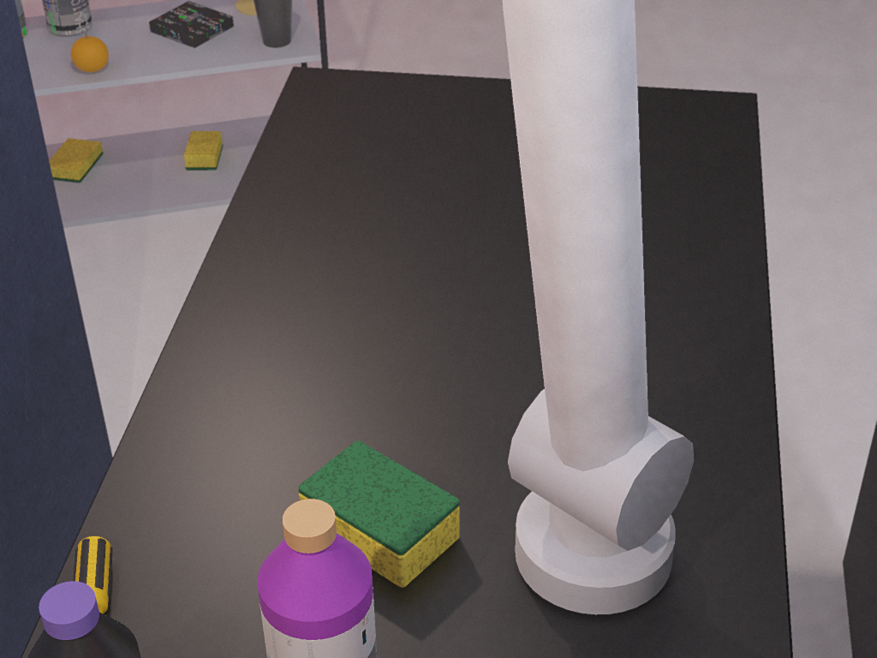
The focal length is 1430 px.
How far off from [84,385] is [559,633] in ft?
3.585

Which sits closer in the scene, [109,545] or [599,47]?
[599,47]

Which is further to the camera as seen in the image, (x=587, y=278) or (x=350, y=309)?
(x=350, y=309)

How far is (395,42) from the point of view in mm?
3145

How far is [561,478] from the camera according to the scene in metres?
0.916

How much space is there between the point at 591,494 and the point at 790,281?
64.21 inches

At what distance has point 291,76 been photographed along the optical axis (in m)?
1.553

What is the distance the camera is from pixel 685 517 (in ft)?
3.382

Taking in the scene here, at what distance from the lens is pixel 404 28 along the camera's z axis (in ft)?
10.486

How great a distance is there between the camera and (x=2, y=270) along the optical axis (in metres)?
1.605

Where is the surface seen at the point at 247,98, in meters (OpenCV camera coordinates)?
(-0.395, -0.477, 2.958)

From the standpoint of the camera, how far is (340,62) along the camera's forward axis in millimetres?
3078

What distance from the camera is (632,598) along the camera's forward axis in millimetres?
953

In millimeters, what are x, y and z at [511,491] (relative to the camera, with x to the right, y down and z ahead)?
(54, 120, 1054)

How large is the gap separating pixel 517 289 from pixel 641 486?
1.248 ft

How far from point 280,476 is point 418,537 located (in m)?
0.149

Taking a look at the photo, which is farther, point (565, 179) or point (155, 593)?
point (155, 593)

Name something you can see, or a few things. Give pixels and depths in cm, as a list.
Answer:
- bottle [316, 590]: 81.3 cm
